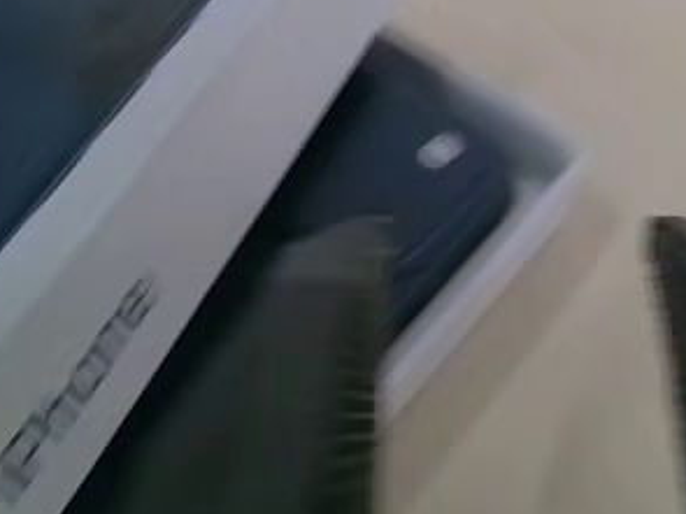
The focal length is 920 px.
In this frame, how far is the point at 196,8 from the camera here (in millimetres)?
125

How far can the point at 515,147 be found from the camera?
0.147m

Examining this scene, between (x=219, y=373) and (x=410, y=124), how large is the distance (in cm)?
8.6

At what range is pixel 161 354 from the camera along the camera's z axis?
0.117m

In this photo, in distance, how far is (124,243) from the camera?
10.9 centimetres

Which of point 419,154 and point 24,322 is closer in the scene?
point 24,322

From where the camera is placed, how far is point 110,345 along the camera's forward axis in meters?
0.112

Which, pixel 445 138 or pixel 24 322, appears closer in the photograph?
pixel 24 322

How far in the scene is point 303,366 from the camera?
70 mm

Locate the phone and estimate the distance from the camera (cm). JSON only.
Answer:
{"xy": [405, 175], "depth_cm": 14.1}

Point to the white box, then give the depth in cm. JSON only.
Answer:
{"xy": [508, 238], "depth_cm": 13.9}

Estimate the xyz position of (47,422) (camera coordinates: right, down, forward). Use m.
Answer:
(-0.033, 0.018, 0.108)

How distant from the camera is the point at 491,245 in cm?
13.8

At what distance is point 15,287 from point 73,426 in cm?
1.9

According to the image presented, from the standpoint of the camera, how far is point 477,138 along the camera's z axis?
0.146 meters

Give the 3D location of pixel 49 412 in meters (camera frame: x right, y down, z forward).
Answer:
(-0.033, 0.017, 0.108)

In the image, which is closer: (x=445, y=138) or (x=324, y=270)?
(x=324, y=270)

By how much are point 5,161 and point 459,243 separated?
62mm
